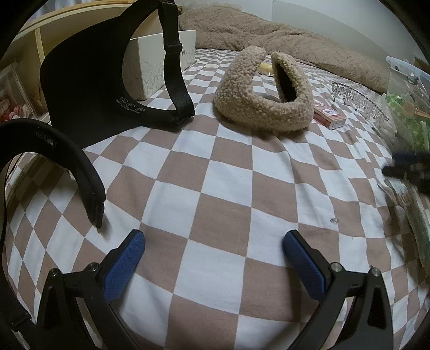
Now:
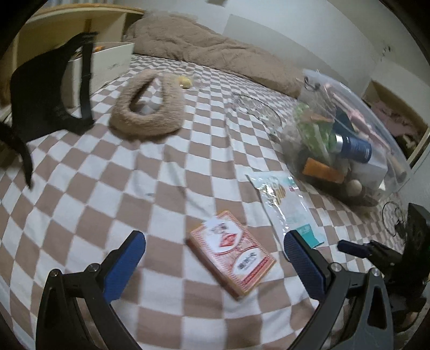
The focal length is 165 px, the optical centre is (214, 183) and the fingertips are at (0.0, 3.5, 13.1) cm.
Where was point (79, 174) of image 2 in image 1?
[207, 198]
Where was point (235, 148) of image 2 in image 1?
[364, 147]
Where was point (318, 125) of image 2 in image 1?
[425, 123]
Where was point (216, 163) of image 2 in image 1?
[363, 163]
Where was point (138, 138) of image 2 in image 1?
[274, 134]
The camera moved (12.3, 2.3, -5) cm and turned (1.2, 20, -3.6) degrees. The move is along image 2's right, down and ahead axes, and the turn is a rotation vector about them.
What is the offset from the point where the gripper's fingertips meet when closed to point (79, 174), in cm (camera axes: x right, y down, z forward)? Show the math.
Match in image 1: (207, 198)
Lens distortion: too large to triangulate
Depth by eye ≈ 15.4 cm
Right of the camera ≈ -17.0 cm
Down from the camera ≈ -1.1 cm
Offset = (right, down, depth) - fingertips = (-17.0, -1.1, 15.4) - (0.0, 3.5, 13.1) = (-17.0, -4.6, 2.3) cm
Between the fingers? no
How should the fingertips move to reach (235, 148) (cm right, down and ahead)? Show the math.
Match in image 1: (364, 147)
Lens distortion: too large to triangulate
Depth by eye ≈ 29.0 cm
Right of the camera = (x - centre x) * depth / focal length = (235 - 214) * 29.0 / 165 = 3.7 cm
Down from the camera = (y - centre y) * depth / focal length = (148 - 183) * 29.0 / 165 = -6.2 cm
Offset = (right, down, depth) - fingertips = (3.7, -6.2, 29.0) - (0.0, 3.5, 13.1) = (3.7, -9.7, 15.9) cm
Between the fingers? no
